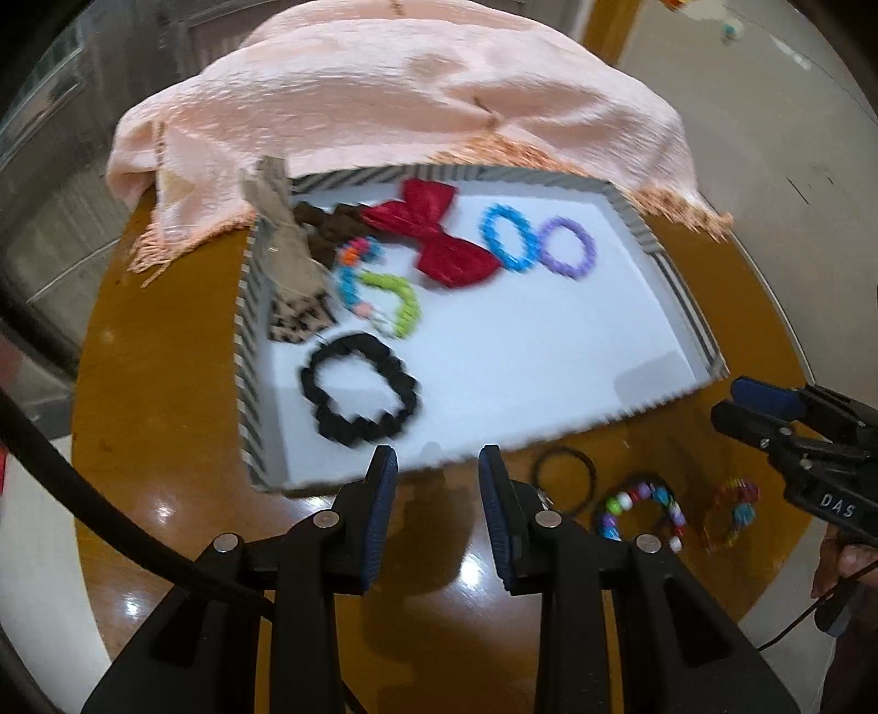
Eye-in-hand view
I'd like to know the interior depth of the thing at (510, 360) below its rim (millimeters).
34
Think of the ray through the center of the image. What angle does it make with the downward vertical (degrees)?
28
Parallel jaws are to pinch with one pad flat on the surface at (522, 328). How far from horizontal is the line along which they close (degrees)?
89
